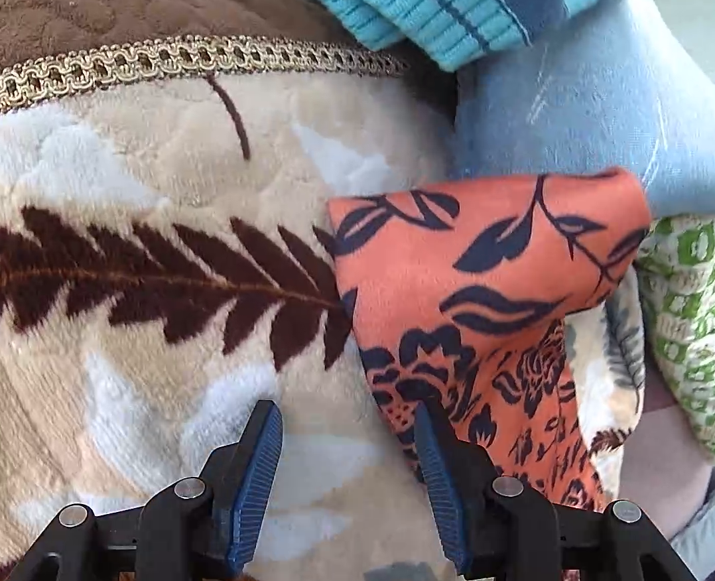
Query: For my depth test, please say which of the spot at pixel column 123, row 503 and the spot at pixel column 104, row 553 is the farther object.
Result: the spot at pixel column 123, row 503
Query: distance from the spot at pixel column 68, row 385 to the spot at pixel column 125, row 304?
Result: 26 millimeters
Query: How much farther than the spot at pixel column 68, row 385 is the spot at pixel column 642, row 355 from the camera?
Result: 316 millimeters
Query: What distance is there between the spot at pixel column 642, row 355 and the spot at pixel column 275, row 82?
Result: 468 millimeters
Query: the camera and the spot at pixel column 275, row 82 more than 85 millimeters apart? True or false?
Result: true
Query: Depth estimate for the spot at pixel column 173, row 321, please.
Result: 103 millimeters
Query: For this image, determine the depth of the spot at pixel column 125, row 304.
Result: 92 millimeters
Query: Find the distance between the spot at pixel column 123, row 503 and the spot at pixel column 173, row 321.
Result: 51 millimeters
